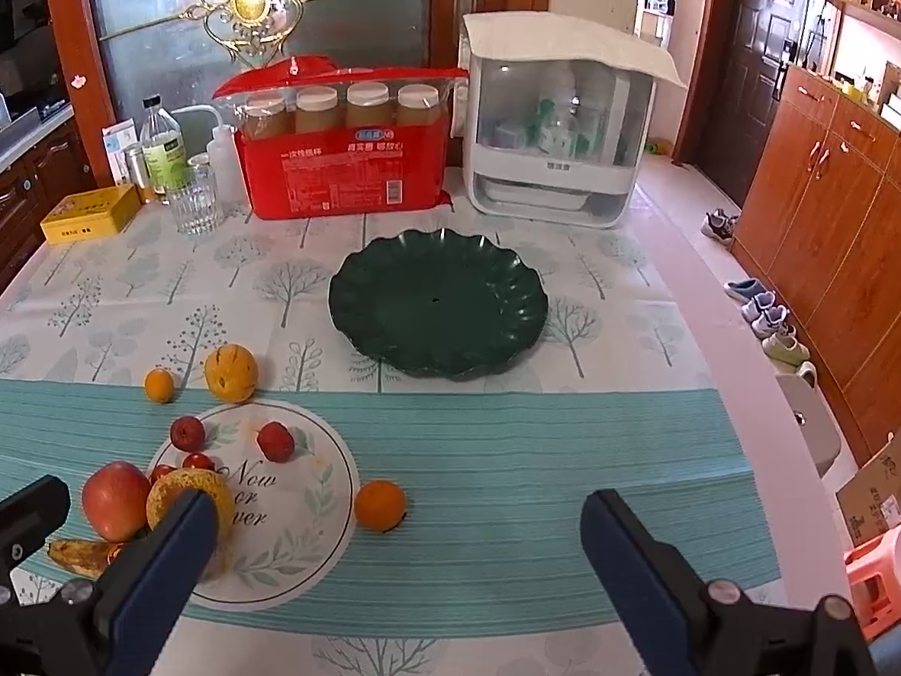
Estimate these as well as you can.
the orange at (379, 505) span across: 4.1 cm
less depth (the orange at (379, 505) vs the empty dark green plate at (439, 313)): the orange
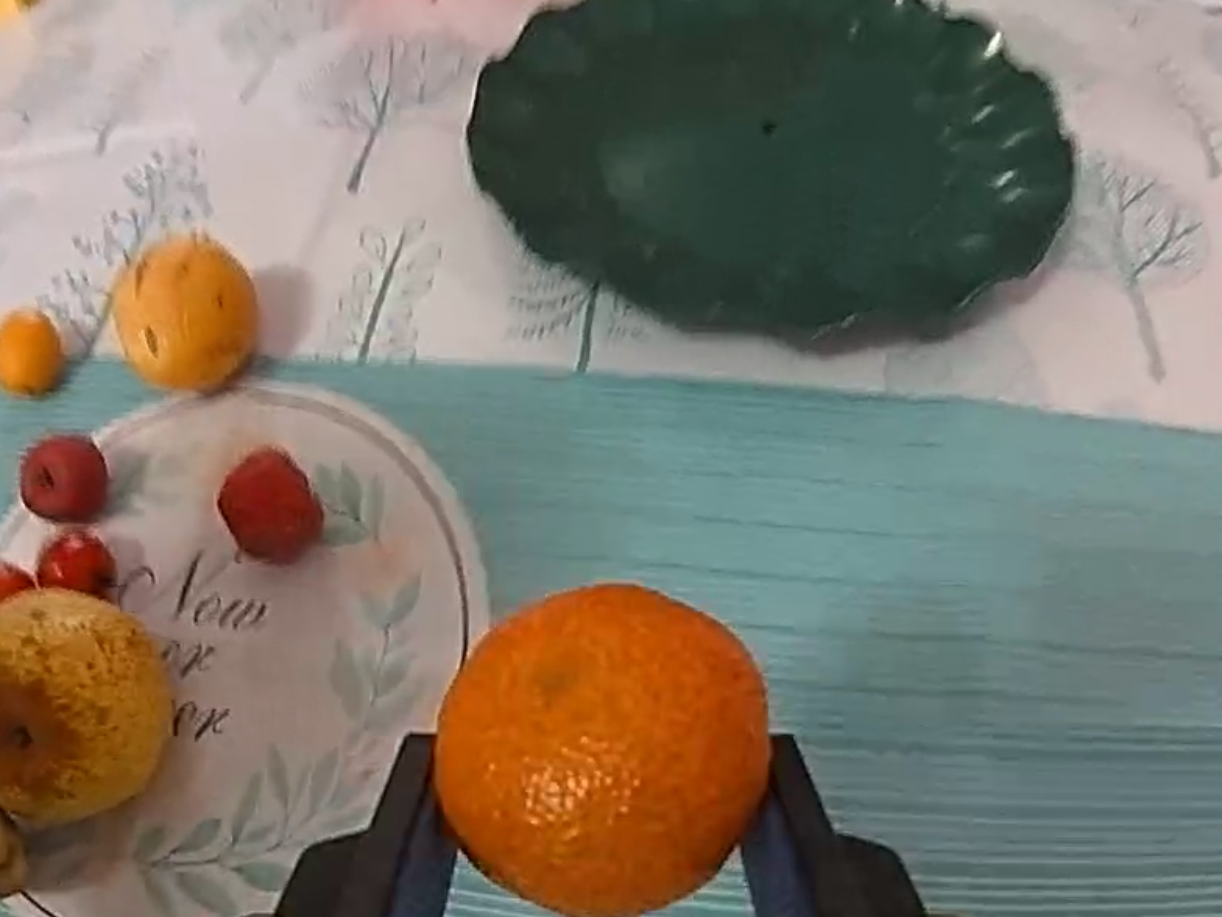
the mandarin at (603, 750) span across: 3.8 cm
less depth (the yellow pear at (58, 707) vs the teal runner at (1063, 626)): the yellow pear
